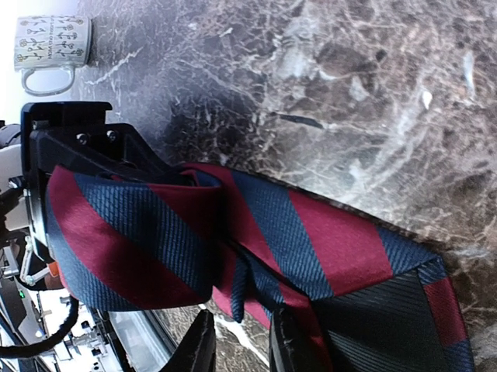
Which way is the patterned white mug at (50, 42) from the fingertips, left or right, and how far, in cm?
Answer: Left by 26.6 cm
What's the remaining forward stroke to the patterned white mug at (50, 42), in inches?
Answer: 10.3 in
